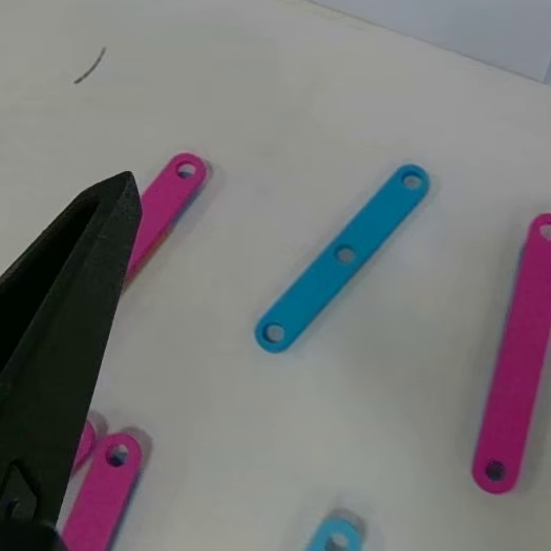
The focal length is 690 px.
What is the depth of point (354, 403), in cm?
31.2
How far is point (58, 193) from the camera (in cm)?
35.0
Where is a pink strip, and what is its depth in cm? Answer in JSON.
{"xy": [510, 403], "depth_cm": 29.8}
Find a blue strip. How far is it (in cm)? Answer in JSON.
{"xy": [357, 242], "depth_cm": 33.1}
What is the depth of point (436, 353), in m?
0.32
